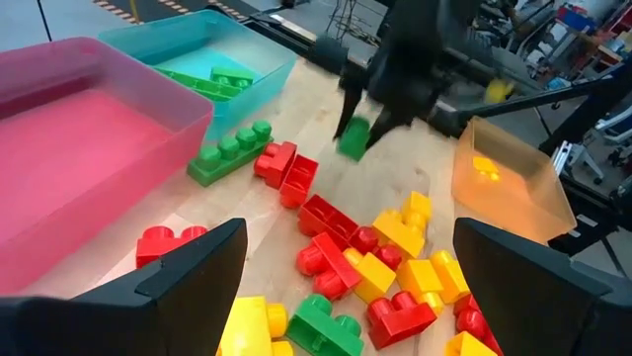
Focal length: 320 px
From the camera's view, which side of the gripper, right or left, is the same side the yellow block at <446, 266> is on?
right
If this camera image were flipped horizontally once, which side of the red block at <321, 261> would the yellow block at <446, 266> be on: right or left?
left
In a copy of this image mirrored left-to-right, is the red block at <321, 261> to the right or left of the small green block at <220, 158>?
left
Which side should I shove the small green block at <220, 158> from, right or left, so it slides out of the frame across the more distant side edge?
left
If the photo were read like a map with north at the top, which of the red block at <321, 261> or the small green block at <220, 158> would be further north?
the small green block
